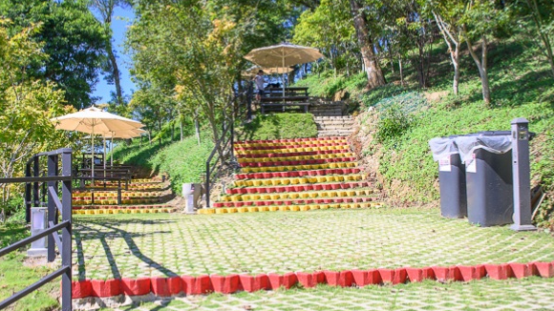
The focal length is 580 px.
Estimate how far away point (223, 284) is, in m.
5.426
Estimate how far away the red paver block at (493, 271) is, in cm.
559.4
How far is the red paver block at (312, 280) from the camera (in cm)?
556.6
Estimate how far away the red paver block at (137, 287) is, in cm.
521.9
